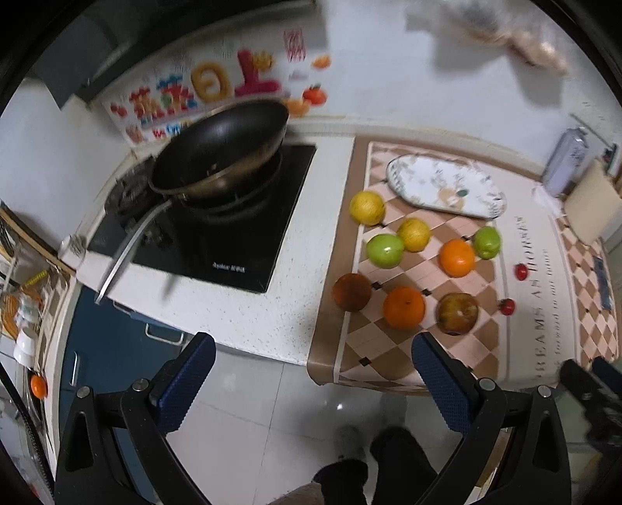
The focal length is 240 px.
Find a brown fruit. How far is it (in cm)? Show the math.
Position in the image: (352, 291)
Edge pixels: (337, 306), (366, 277)
Span in pixels = √((366 - 337)² + (306 - 277)²) = 41 px
True span ≈ 5.8 cm
Distance = focal length × true span / span in pixels = 240 × 5.8 / 41 = 34.0 cm
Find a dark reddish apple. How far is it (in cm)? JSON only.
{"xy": [457, 313], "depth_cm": 28.0}
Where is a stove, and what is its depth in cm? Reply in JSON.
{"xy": [233, 249], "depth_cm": 43.2}
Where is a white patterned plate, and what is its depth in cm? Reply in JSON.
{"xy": [447, 187], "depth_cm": 43.9}
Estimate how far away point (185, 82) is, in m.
0.464
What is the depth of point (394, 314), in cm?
30.5
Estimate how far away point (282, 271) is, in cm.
40.3
